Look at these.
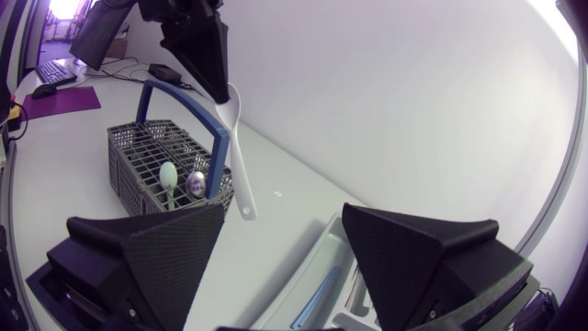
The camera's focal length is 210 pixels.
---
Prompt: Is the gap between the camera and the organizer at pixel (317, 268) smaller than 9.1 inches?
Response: no

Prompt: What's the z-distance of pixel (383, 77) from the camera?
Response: around 23.9 inches

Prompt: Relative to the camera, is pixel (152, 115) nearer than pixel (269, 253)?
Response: no

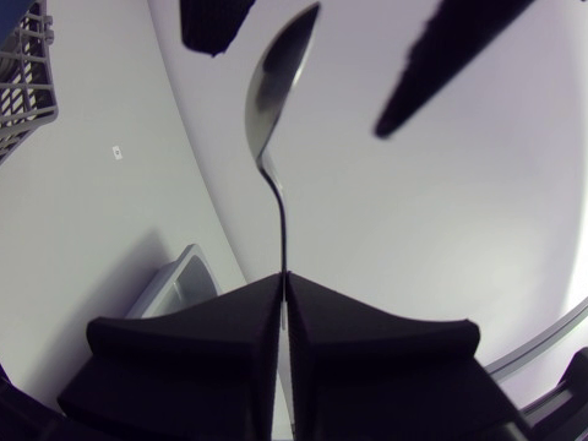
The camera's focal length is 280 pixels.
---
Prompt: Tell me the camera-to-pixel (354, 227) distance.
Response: around 25.0 inches

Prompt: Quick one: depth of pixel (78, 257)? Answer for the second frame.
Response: around 8.0 inches

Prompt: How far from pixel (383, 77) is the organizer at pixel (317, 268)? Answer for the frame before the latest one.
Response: around 23.5 inches

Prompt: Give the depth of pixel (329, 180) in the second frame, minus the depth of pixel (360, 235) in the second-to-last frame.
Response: 20.2 inches

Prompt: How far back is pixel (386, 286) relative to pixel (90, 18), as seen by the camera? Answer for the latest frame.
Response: around 18.1 inches

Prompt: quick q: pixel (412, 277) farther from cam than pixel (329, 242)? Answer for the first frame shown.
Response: no

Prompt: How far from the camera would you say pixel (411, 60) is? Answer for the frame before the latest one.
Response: around 21.5 inches

